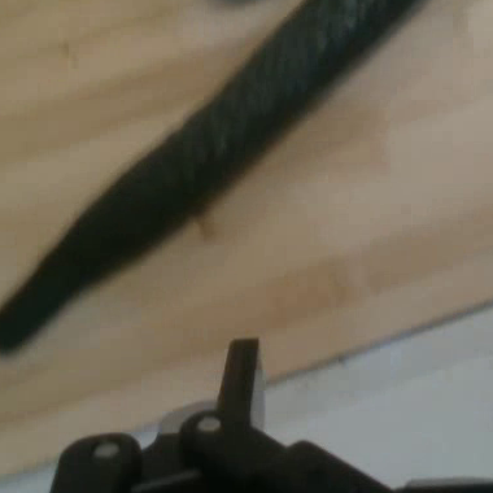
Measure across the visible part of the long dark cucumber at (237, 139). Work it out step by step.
Real size ≈ 3.3 cm
Endpoints: (205, 106), (255, 157)
Size in the image = sqrt((255 - 205)^2 + (157 - 106)^2) = 71 px
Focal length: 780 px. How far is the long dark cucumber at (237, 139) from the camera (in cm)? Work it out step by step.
Depth = focal length * real size / size in the image = 780 * 3.3 / 71 = 36.3 cm
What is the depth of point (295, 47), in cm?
36.4
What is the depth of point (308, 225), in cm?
37.2
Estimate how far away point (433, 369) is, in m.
0.359
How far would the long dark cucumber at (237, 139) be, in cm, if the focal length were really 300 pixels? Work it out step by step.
Depth = focal length * real size / size in the image = 300 * 3.3 / 71 = 13.9 cm
